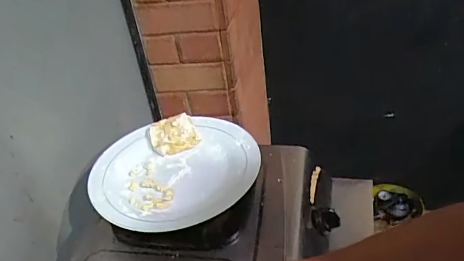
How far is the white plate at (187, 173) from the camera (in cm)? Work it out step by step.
Edges: (86, 188), (261, 157)
True size ≈ 27.4 cm
Size in pixels = √((261 - 86)² + (188 - 157)²) = 178 px
Focal length ≈ 440 px
Distance = focal length × true size / size in pixels = 440 × 27.4 / 178 = 67.7 cm
